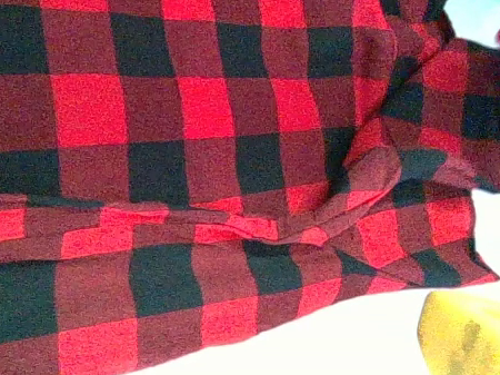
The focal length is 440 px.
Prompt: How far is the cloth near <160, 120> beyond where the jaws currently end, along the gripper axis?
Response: Roughly 6.8 in ahead of the tips.

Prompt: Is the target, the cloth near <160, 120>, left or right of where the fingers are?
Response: I'd say left.

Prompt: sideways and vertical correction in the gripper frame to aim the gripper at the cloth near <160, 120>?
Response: Move the gripper 0.8 in left and 0.9 in down.

